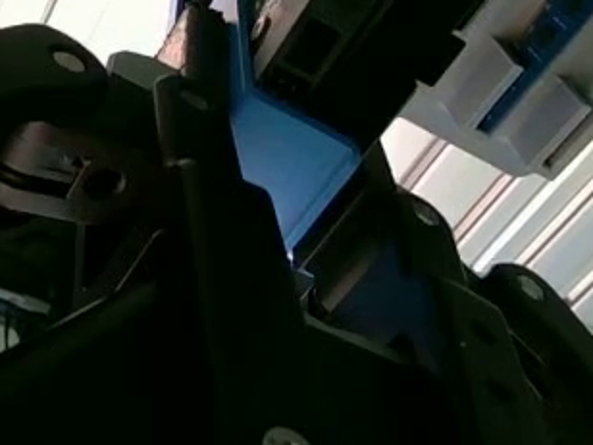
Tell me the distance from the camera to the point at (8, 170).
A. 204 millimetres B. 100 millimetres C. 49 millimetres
B.
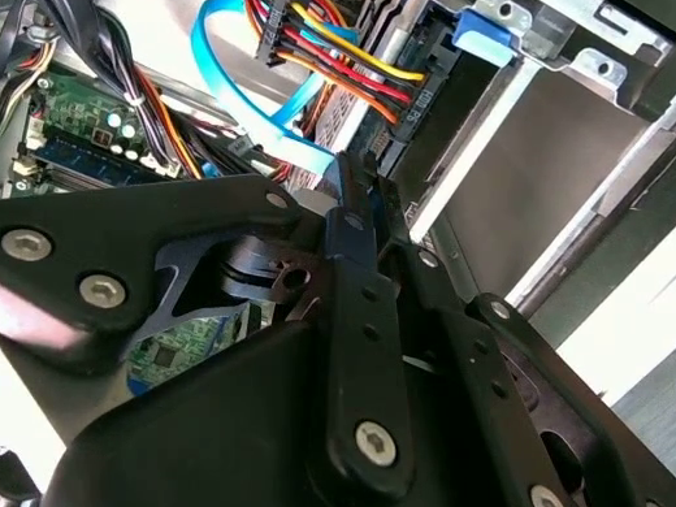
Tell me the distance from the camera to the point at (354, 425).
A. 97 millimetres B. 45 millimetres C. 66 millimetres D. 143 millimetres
C.
